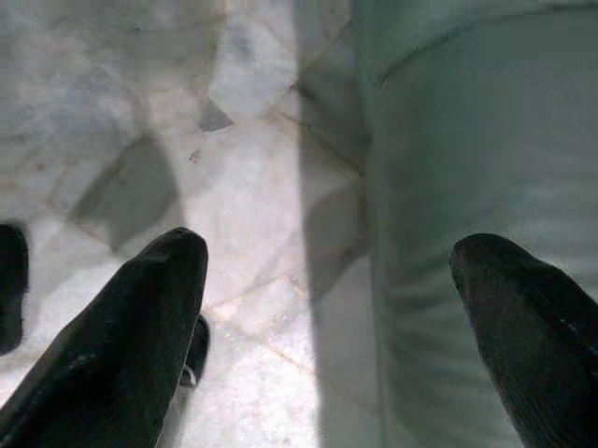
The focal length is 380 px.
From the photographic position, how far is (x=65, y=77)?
0.632m

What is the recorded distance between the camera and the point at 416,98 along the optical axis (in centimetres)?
29.7

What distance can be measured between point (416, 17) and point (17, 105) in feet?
2.095

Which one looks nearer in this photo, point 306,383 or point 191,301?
point 191,301

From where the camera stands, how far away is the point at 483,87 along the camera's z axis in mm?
257

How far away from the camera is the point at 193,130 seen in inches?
25.85

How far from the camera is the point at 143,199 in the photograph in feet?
2.098

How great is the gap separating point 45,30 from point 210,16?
0.270 meters

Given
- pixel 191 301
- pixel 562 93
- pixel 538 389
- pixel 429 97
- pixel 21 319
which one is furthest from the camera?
pixel 21 319

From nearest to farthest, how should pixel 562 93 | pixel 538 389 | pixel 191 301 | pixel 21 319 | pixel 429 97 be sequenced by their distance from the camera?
pixel 538 389
pixel 191 301
pixel 562 93
pixel 429 97
pixel 21 319

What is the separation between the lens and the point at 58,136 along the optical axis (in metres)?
0.626

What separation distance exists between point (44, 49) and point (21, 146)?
0.165m

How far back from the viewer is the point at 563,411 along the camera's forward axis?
6.2 centimetres

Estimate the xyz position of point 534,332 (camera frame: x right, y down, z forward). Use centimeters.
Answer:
(4.3, 2.1, 6.9)

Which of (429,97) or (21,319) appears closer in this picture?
(429,97)

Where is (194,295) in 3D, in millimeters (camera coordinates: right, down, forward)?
(-25, 19, 92)

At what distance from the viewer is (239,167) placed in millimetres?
665

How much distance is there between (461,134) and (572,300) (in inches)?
8.53

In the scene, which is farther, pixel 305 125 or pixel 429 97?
pixel 305 125

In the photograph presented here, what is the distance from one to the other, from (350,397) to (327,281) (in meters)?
0.208

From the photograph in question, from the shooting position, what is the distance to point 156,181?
0.644 m

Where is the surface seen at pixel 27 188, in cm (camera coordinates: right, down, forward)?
(-43.4, -4.9, 61.6)

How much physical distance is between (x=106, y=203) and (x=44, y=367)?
639 mm
